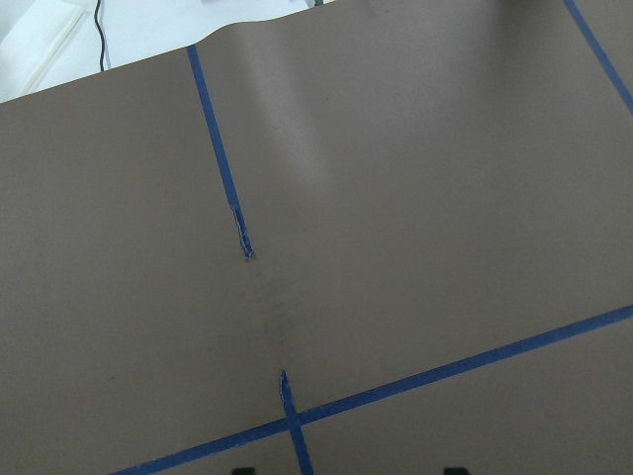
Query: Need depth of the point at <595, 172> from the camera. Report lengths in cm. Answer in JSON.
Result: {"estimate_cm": 43.0}
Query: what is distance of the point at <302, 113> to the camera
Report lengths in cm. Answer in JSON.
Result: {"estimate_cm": 47.3}
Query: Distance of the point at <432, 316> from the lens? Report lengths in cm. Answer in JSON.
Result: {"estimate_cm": 40.4}
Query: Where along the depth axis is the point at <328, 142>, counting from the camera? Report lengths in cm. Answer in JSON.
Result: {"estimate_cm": 46.1}
